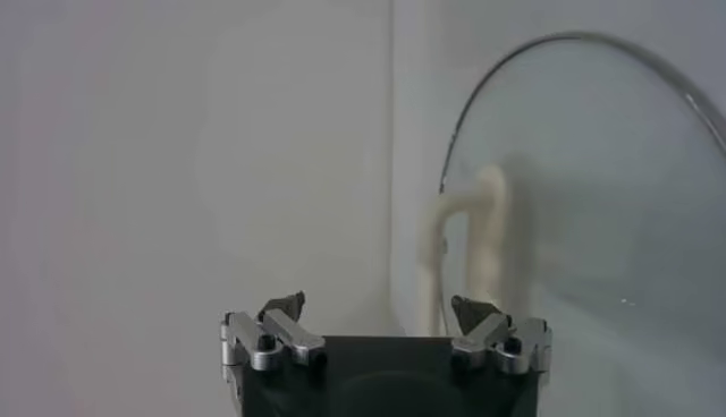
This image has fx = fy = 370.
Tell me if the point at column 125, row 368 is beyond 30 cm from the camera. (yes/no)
yes

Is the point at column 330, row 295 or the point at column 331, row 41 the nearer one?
the point at column 331, row 41

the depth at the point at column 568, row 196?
20.6 cm

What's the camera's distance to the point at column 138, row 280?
59.6 cm

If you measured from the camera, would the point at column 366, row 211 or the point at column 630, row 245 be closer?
the point at column 630, row 245

